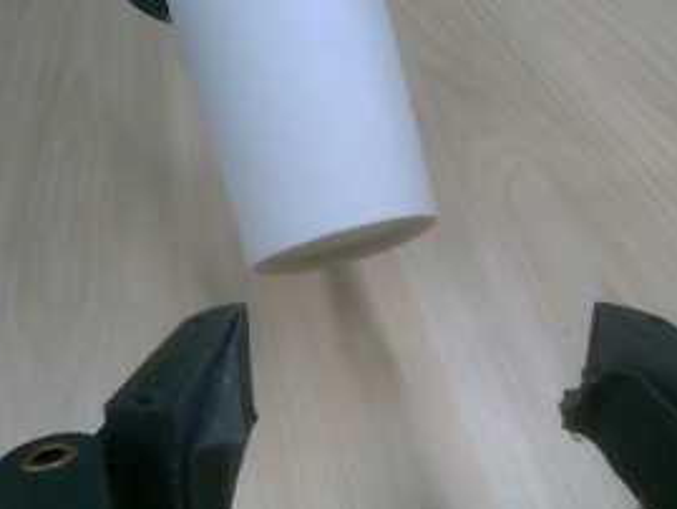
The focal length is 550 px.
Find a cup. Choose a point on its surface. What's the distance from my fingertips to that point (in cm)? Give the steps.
Where the fingertips would meet: pixel (412, 334), depth ≈ 11.2 cm
Cup: pixel (308, 124), depth ≈ 12.6 cm
Forward = object depth - fingertip depth = 12.6 - 11.2 = 1.4 cm
Right of the fingertips ≈ -2.3 cm
Down from the fingertips ≈ -4.7 cm
Straight-line distance = √(forward² + right² + down²) = √(1.4² + (-2.3)² + (-4.7)²) = 5.4 cm
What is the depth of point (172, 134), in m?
0.257
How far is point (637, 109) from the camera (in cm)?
26.2
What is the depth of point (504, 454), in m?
0.163
